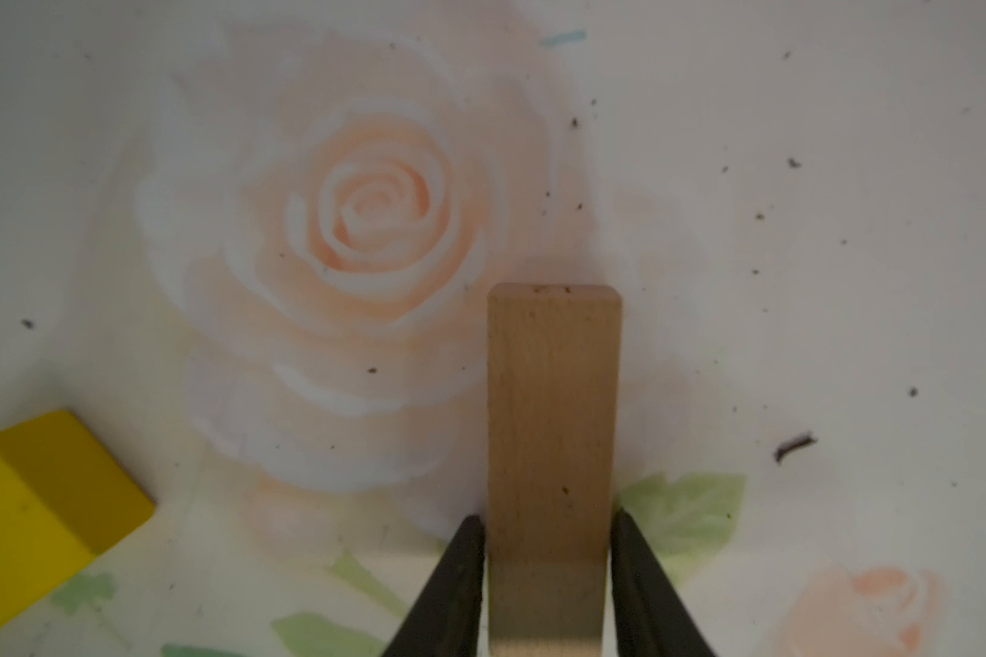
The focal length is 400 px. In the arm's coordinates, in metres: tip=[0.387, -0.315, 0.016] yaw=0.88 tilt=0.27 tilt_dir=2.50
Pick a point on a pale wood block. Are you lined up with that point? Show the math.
Pale wood block: pixel (551, 398)
Spot straight below the gripper: (551, 539)
Gap right in the picture ≈ 0.000 m
Gap up in the picture ≈ 0.038 m
Picture right, in the arm's axes = (cos(yaw), sin(yaw)) = (cos(0.88), sin(0.88)) = (0.637, 0.771)
Picture up, in the arm's axes = (-sin(yaw), cos(yaw)) = (-0.771, 0.637)
Move = gap right * picture right + gap up * picture up = 0.000 * (0.637, 0.771) + 0.038 * (-0.771, 0.637) = (-0.029, 0.024) m
New position = tip + move = (0.387, -0.315) + (-0.029, 0.024) = (0.358, -0.291) m
Length of the move = sqrt((-0.029)^2 + 0.024^2) = 0.038 m
Lined up (within 0.02 m)? 0.038 >= 0.02, so no
